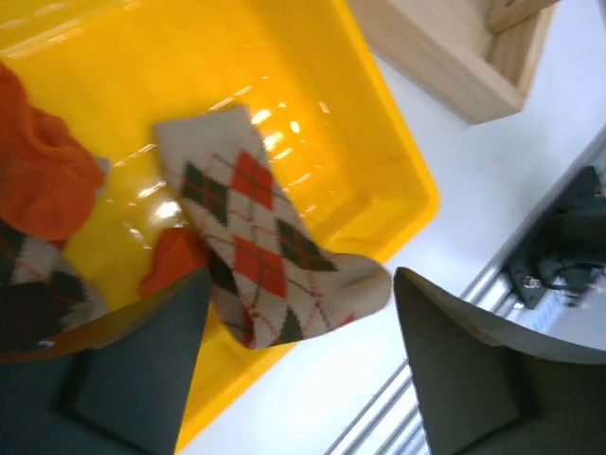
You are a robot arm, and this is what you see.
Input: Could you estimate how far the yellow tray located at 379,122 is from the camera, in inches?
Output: ~10.4 inches.
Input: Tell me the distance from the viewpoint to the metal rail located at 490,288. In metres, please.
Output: ~0.392 metres.
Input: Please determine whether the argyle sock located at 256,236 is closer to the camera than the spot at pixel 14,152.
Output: No.
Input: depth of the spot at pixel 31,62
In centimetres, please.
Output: ~21.3 centimetres.
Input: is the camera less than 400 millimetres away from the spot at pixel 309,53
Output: Yes.
